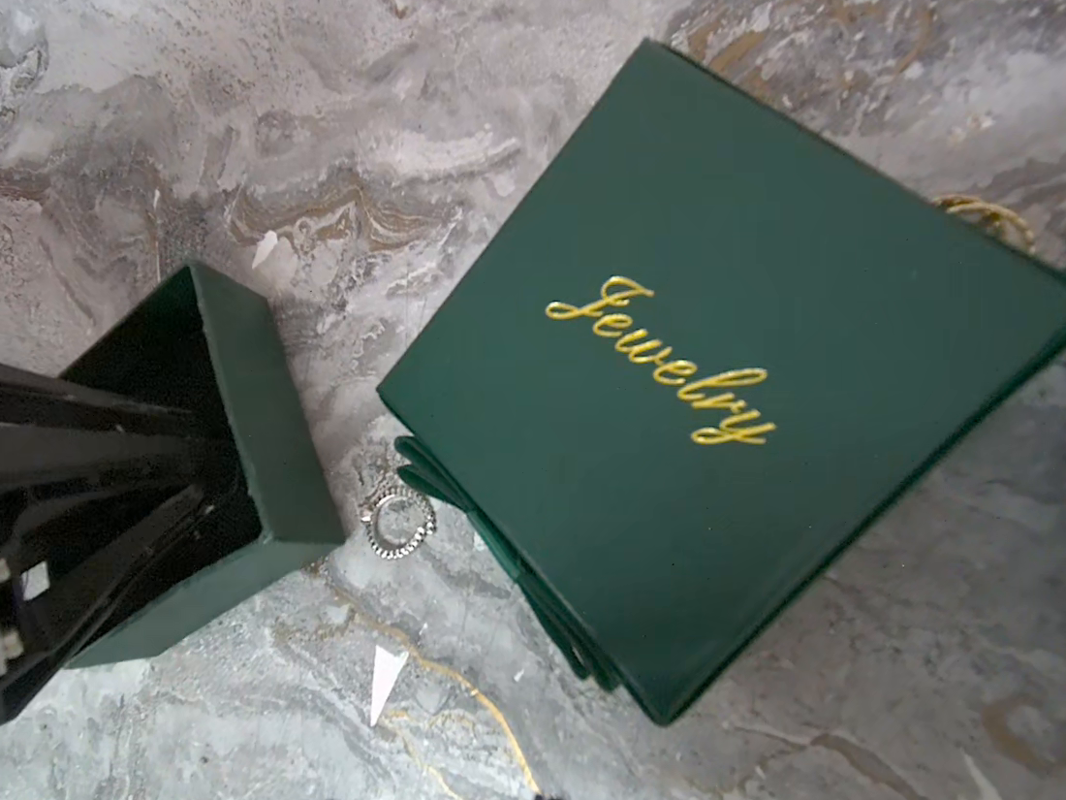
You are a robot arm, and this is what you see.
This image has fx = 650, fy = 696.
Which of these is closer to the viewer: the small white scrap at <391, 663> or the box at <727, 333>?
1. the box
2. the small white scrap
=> 1
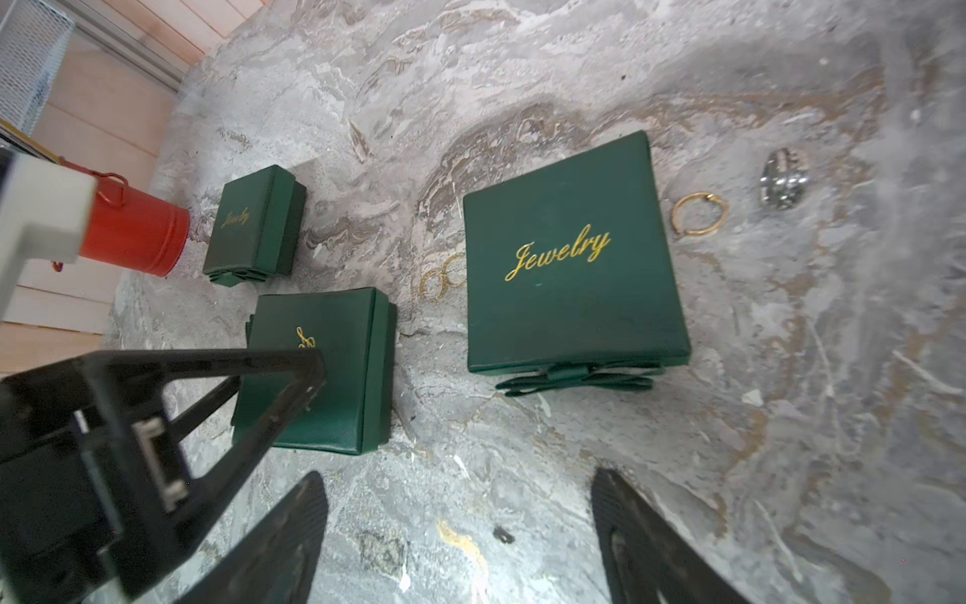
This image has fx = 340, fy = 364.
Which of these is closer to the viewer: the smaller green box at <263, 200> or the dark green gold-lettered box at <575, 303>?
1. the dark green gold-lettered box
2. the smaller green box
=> 1
